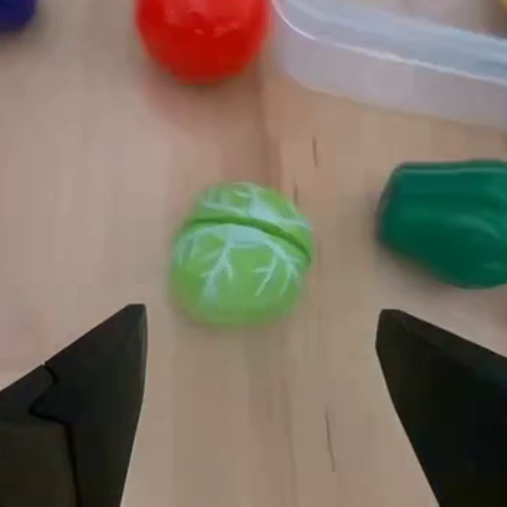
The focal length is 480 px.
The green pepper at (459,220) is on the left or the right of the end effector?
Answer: right
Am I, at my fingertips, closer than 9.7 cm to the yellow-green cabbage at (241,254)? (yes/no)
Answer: Yes
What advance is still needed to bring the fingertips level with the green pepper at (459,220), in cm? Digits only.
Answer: 6.5
